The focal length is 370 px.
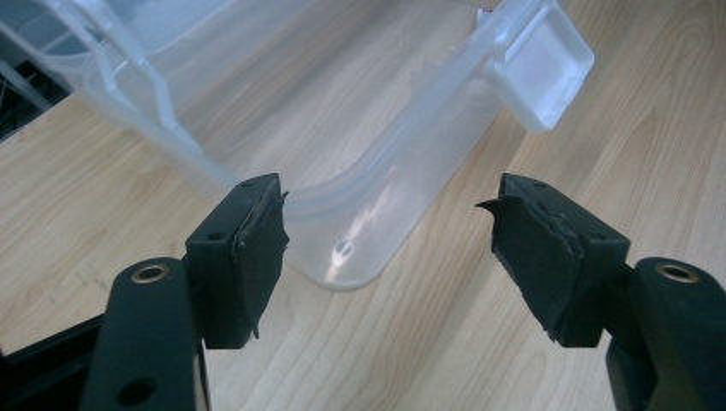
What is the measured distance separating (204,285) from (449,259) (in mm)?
171

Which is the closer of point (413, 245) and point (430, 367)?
point (430, 367)

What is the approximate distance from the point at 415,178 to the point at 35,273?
276 mm

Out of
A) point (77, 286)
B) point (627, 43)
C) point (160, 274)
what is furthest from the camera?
point (627, 43)

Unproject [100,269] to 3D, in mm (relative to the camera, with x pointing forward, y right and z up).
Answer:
(254, -181, -44)

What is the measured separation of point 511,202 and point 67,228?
321 millimetres

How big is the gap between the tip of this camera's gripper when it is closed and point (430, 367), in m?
0.12

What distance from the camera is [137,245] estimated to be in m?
0.26

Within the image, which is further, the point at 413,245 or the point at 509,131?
the point at 509,131

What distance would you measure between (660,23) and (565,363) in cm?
30.8

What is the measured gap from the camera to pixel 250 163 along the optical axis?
28.9 cm

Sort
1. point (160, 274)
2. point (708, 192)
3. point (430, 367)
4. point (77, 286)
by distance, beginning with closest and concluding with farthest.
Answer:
point (160, 274), point (430, 367), point (708, 192), point (77, 286)

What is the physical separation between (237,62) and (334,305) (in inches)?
10.79

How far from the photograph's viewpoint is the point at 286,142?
0.30 metres

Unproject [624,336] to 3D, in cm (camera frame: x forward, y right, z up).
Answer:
(6.8, 4.8, -2.4)

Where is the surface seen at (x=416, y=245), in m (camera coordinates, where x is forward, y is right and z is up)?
(0.230, 0.033, -0.025)

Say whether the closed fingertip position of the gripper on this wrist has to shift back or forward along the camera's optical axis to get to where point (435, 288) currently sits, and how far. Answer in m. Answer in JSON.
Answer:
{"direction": "forward", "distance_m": 0.102}

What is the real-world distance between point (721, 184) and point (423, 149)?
0.18 meters

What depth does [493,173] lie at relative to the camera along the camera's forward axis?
252 mm

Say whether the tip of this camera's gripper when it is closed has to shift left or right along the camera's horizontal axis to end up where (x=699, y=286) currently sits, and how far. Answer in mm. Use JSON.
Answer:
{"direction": "right", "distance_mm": 48}

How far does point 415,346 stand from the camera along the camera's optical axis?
197 millimetres

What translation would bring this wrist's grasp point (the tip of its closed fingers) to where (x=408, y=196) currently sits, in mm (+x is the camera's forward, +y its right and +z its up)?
(140, 21, 9)

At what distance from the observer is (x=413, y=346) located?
0.20 m

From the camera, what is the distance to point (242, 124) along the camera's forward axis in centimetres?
31.6

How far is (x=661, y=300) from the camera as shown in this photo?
6.0cm

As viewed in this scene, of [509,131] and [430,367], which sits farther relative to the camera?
[509,131]

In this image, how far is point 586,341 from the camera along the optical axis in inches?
3.01
